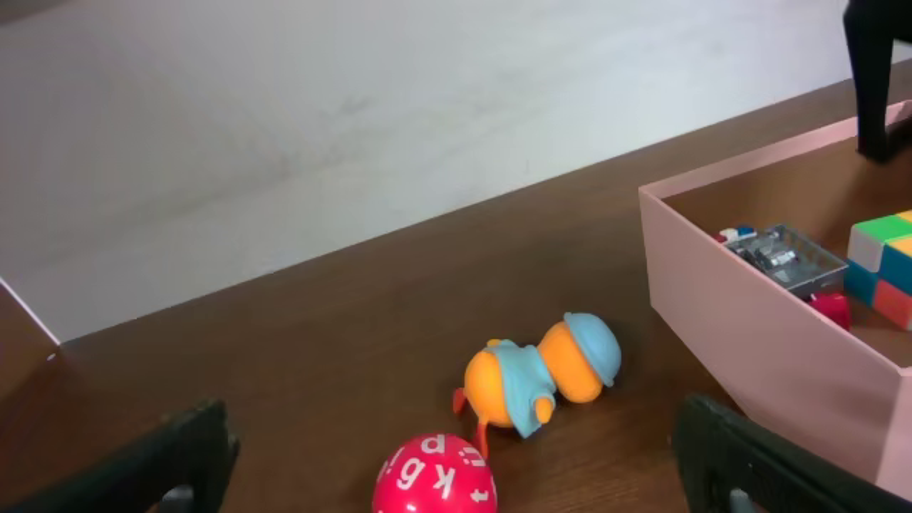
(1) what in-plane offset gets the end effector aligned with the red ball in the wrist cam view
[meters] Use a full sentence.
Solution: The alignment correction needed for the red ball in the gripper's own frame is 0.010 metres left and 0.113 metres down.
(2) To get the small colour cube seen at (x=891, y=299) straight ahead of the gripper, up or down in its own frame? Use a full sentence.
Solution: For pointing at the small colour cube seen at (x=891, y=299), the required vertical shift in the end effector's frame is down.
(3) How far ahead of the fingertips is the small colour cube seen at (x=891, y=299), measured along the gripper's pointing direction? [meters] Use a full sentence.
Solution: Projected onto the approach axis, the distance from the fingertips to the small colour cube seen at (x=891, y=299) comes to 0.167 metres.
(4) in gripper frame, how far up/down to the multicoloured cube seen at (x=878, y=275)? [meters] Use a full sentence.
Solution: For the arm to point straight at the multicoloured cube seen at (x=878, y=275), its up/down shift in the gripper's frame is 0.061 metres down.
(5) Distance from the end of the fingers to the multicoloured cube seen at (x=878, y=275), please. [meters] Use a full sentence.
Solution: Measured at the fingertips, my distance to the multicoloured cube seen at (x=878, y=275) is 0.318 metres.
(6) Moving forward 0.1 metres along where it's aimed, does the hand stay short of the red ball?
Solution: no
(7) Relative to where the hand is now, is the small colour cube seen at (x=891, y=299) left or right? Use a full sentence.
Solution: The lateral correction needed for the small colour cube seen at (x=891, y=299) is to the right.
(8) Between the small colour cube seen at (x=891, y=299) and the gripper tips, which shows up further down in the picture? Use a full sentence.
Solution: The gripper tips are further down in the picture.
